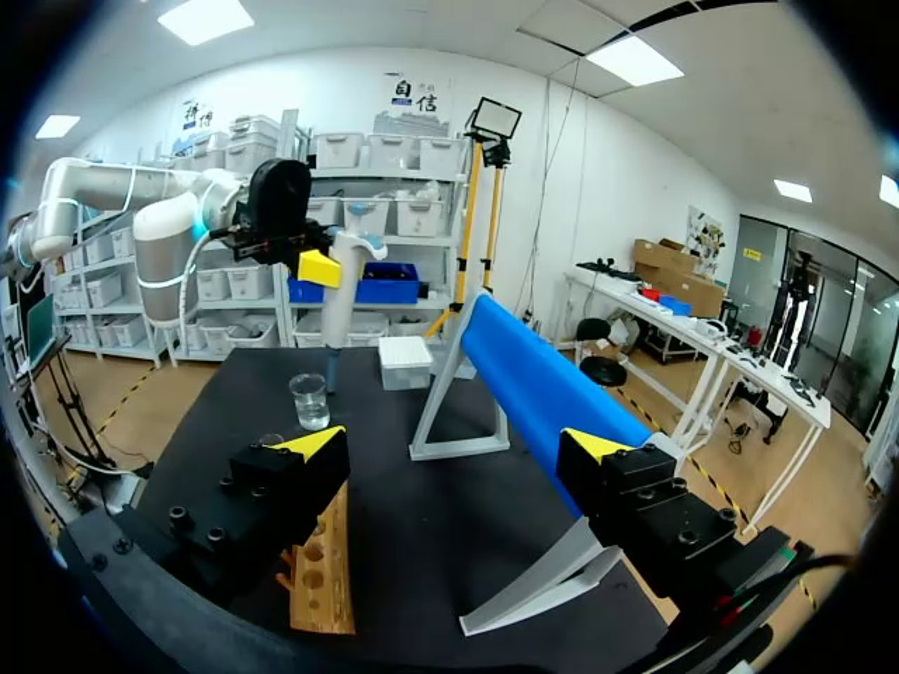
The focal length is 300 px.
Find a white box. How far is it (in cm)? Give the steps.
Position in the image: (405, 360)
Opposite edges: (380, 365), (433, 360)
Size in the image = √((433 - 380)² + (365 - 360)²) = 53 px
Real size ≈ 10.9 cm
Distance = focal length · real size / size in the image = 300 · 10.9 / 53 = 61.7 cm
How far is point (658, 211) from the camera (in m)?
2.74
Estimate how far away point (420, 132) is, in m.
1.96
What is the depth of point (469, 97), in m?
1.91
